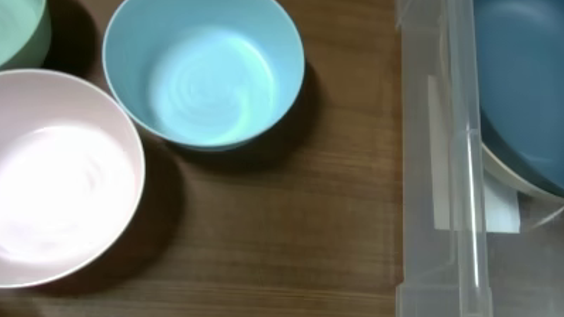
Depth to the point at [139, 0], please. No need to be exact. 30 cm
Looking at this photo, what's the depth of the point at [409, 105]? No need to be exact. 34 cm
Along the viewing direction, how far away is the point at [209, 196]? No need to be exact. 32 cm
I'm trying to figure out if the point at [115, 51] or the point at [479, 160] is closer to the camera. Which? The point at [479, 160]
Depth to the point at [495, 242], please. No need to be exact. 32 cm
